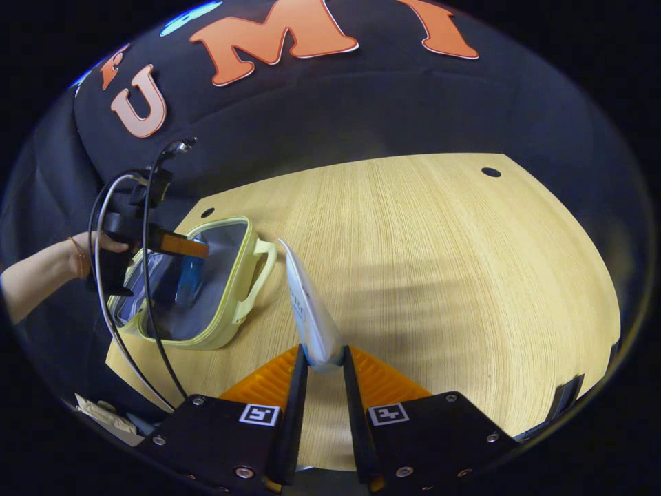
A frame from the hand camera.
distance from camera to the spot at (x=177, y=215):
72.1 cm
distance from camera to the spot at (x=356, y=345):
25.8 cm
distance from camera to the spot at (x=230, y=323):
28.3 cm
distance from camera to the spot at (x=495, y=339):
20.5 cm
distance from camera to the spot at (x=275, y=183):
65.0 cm
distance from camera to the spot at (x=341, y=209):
46.9 cm
